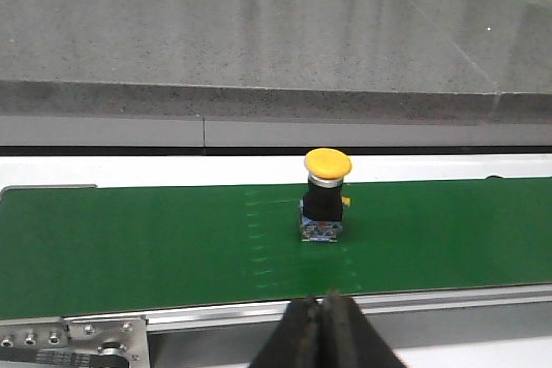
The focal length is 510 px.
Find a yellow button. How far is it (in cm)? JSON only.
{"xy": [325, 162], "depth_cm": 39.6}
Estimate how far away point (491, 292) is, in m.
0.411
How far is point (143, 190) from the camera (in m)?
0.464
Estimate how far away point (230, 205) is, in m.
0.461
